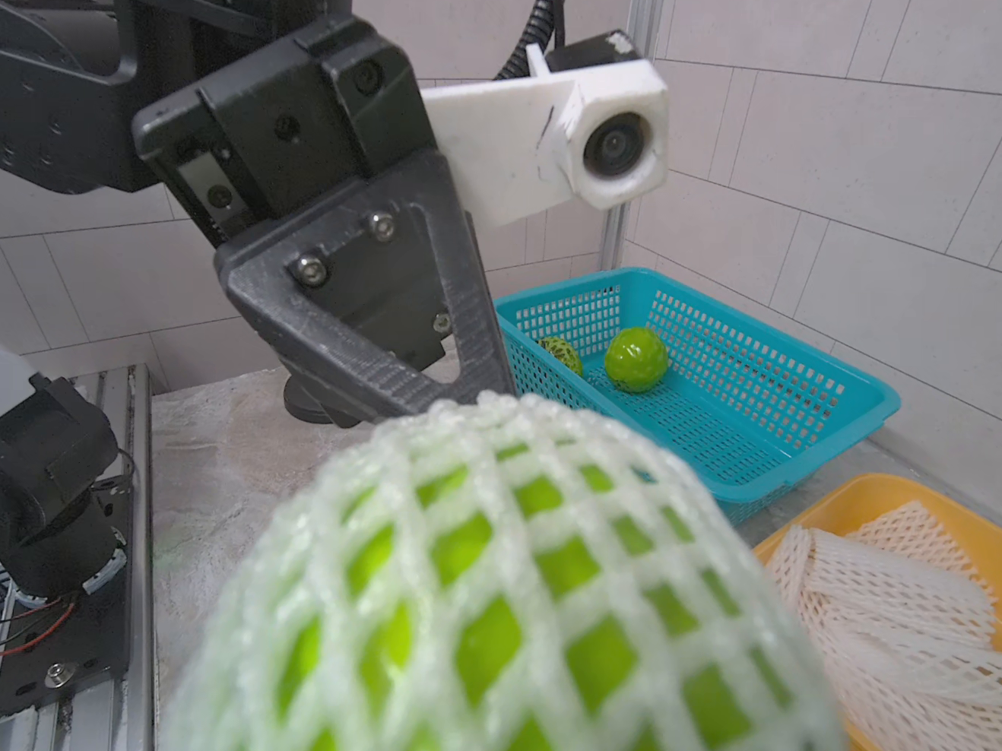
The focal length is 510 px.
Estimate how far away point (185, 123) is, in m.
0.128
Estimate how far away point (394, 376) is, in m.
0.116
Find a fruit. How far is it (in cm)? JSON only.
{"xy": [637, 361], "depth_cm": 60.5}
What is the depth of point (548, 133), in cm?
17.2
